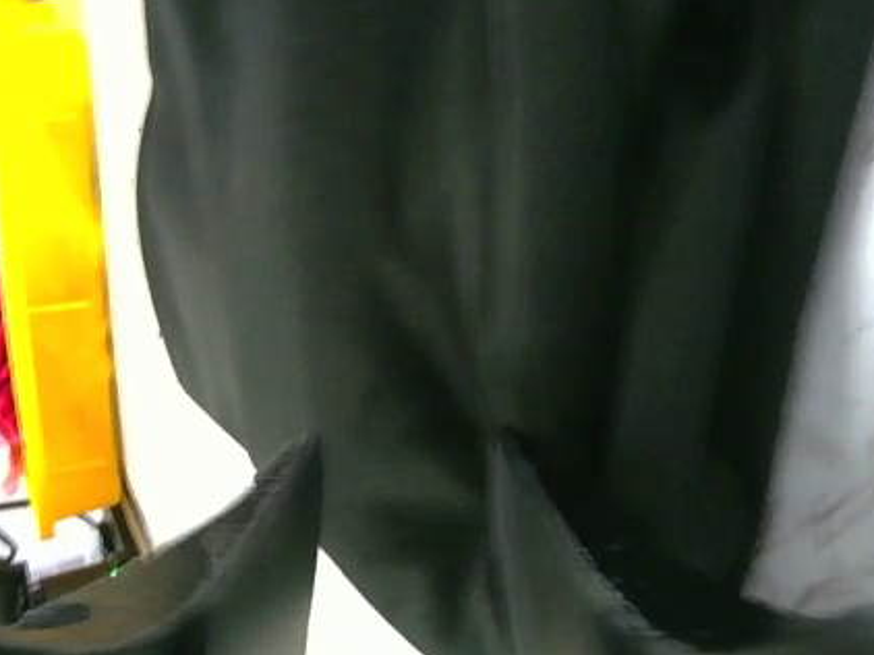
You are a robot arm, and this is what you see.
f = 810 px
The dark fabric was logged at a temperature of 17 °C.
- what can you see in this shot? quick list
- A large piece of dark cloth, a yellow-orange plastic item, a bit of something red, and two dark blurry gripper fingers.
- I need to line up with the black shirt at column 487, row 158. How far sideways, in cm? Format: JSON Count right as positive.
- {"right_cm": 1.3}
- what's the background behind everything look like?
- A bright white surface on the left, a greyish-white marbled-looking one on the right, and some clutter at the lower left.
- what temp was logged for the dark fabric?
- The dark fabric was logged at 17 °C.
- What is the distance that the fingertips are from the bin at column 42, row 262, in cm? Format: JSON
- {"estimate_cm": 44.3}
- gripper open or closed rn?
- Looks open, fingers apart
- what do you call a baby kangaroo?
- A joey
